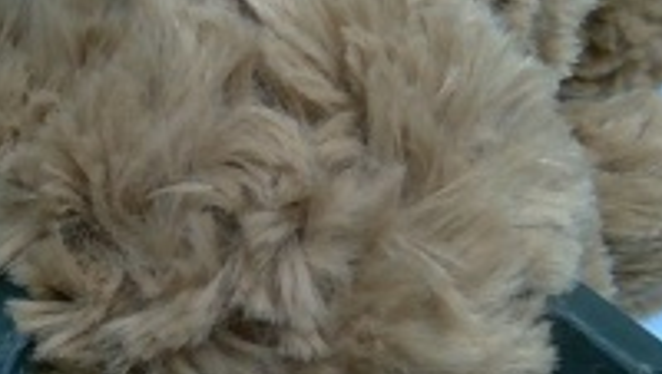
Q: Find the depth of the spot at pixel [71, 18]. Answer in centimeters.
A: Roughly 8.6 centimetres from the viewpoint.
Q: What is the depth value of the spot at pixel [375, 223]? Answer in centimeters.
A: I'd say 8.2 centimetres.
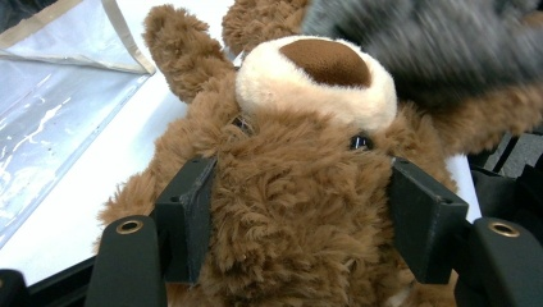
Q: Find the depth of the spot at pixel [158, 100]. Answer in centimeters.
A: Roughly 26.9 centimetres from the viewpoint.
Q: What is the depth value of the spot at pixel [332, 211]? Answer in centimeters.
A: I'd say 8.5 centimetres.
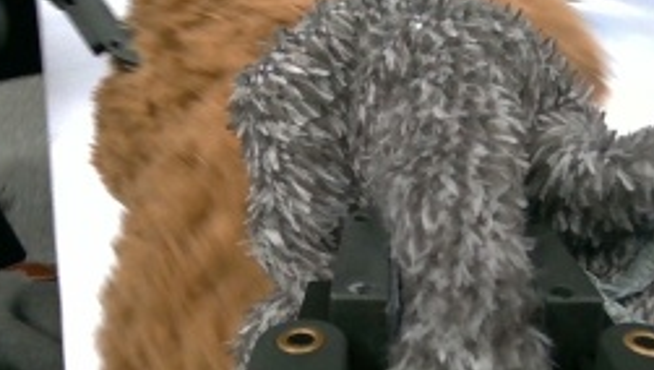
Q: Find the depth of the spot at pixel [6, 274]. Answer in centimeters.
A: Roughly 40.3 centimetres from the viewpoint.
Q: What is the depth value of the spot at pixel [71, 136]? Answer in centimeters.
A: I'd say 35.2 centimetres.
